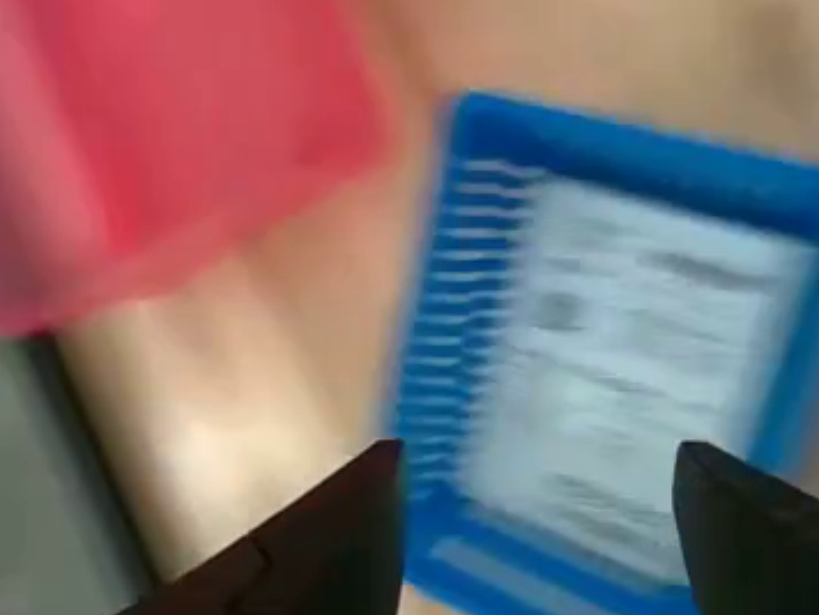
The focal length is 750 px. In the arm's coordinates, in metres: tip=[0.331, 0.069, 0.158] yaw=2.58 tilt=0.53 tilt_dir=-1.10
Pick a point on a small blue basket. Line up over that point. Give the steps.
Small blue basket: pixel (620, 392)
Spot straight below the gripper: (696, 379)
Offset right in the image ≈ -0.022 m
Offset up in the image ≈ -0.005 m
Image right, in the arm's axes = (cos(yaw), sin(yaw)) = (cos(2.58), sin(2.58)) = (-0.846, 0.533)
Image up, in the arm's axes = (-sin(yaw), cos(yaw)) = (-0.533, -0.846)
Move = offset right * image right + offset up * image up = -0.022 * (-0.846, 0.533) + (-0.005) * (-0.533, -0.846) = (0.021, -0.007) m
Goal = tip + move = (0.331, 0.069) + (0.021, -0.007) = (0.352, 0.062) m
Distance to move = sqrt(0.021^2 + (-0.007)^2) = 0.022 m
Already lined up (within 0.02 m)? 0.022 >= 0.02, so no
